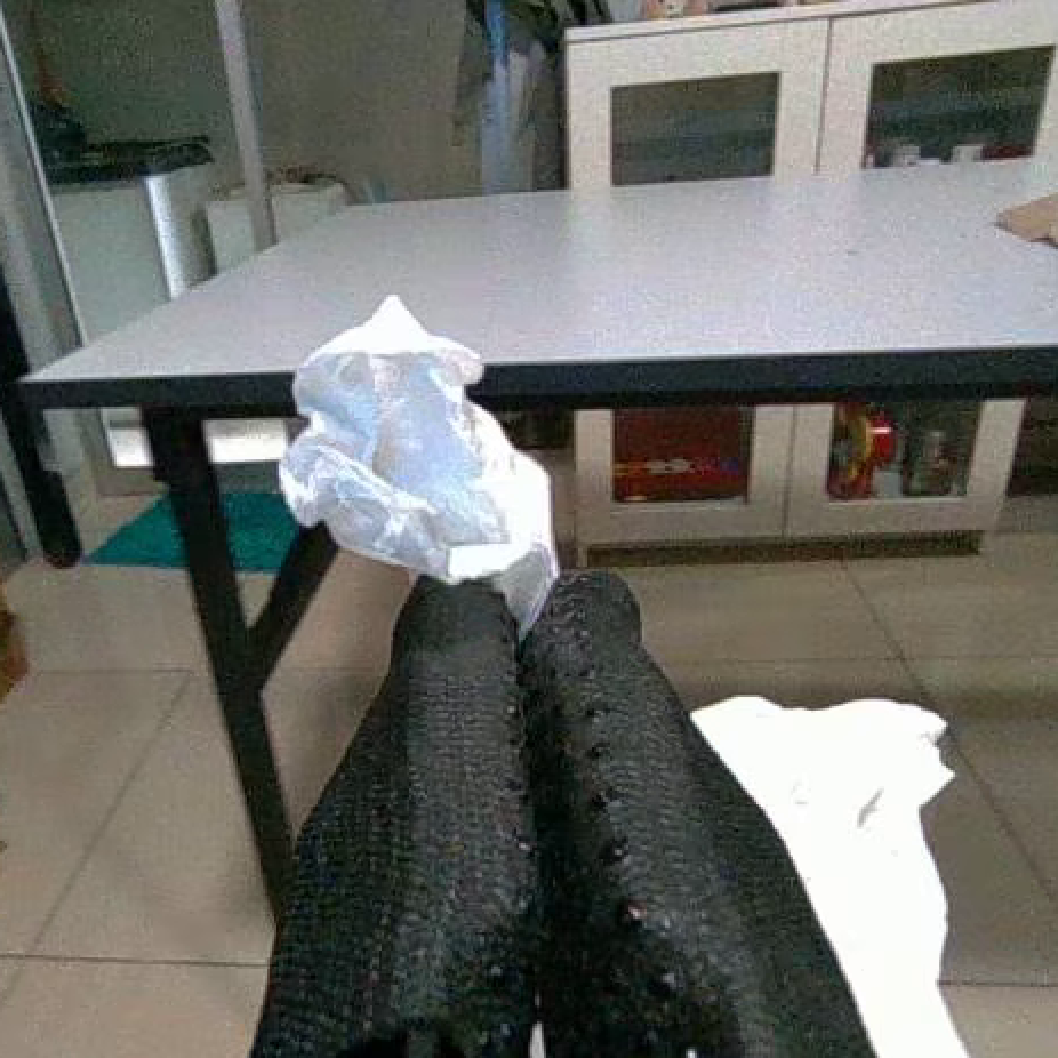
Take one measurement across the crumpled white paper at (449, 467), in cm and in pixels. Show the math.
Real span ~ 3.2 cm
Edges: (294, 381), (551, 524)
Apparent span = sqrt((551 - 294)**2 + (524 - 381)**2) = 294 px
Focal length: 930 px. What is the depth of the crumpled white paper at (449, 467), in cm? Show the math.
Depth = focal length * real span / apparent span = 930 * 3.2 / 294 = 10.1 cm
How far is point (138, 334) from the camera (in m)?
0.625
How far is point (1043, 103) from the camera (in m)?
1.265
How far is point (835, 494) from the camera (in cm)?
152.9
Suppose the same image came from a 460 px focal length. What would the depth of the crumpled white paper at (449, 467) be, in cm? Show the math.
Depth = focal length * real span / apparent span = 460 * 3.2 / 294 = 5.0 cm
